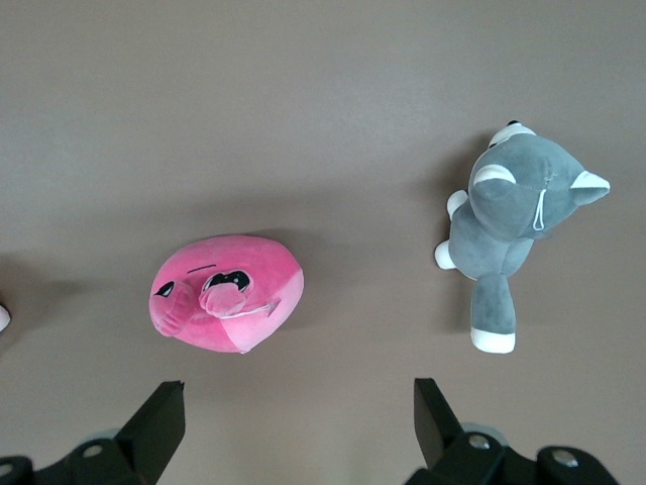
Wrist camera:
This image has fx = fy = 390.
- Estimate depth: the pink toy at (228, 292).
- Around 0.377 metres
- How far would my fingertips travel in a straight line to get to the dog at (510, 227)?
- Around 0.348 metres
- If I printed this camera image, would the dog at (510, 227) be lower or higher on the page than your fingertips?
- Higher
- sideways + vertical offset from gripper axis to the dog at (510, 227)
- 0.217 metres to the right, 0.047 metres up
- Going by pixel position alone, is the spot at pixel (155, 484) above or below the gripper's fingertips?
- Below
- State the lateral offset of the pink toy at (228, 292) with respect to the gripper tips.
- 0.080 metres to the left
